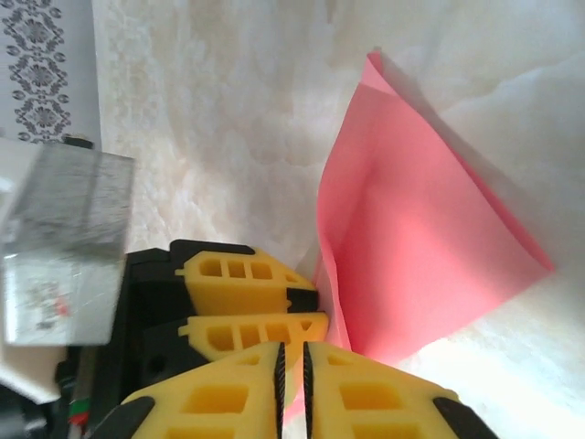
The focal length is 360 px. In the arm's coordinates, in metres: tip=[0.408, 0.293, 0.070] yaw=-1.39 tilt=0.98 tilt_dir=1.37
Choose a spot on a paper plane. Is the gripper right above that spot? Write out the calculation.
Paper plane: pixel (420, 248)
Where the gripper would land: (422, 310)
Offset right in the image ≈ -0.001 m
Offset up in the image ≈ 0.023 m
Image right, in the arm's axes = (cos(yaw), sin(yaw)) = (cos(-1.39), sin(-1.39)) = (0.180, -0.984)
Image up, in the arm's axes = (-sin(yaw), cos(yaw)) = (0.984, 0.180)
Move = offset right × image right + offset up × image up = -0.001 × (0.180, -0.984) + 0.023 × (0.984, 0.180) = (0.022, 0.005) m
New position = tip + move = (0.408, 0.293) + (0.022, 0.005) = (0.430, 0.298) m
Length of the move = √(0.022² + 0.005²) = 0.023 m
Lined up (within 0.02 m)? 0.023 ≥ 0.02, so no
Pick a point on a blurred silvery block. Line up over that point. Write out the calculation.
Blurred silvery block: pixel (64, 238)
Where the gripper would land: (422, 310)
Offset right in the image ≈ -0.024 m
Offset up in the image ≈ 0.034 m
Image right, in the arm's axes = (cos(yaw), sin(yaw)) = (cos(-1.39), sin(-1.39)) = (0.180, -0.984)
Image up, in the arm's axes = (-sin(yaw), cos(yaw)) = (0.984, 0.180)
Move = offset right × image right + offset up × image up = -0.024 × (0.180, -0.984) + 0.034 × (0.984, 0.180) = (0.029, 0.030) m
New position = tip + move = (0.408, 0.293) + (0.029, 0.030) = (0.437, 0.323) m
Length of the move = √(0.029² + 0.030²) = 0.042 m
Lined up before the move (within 0.02 m)? 0.042 ≥ 0.02, so no
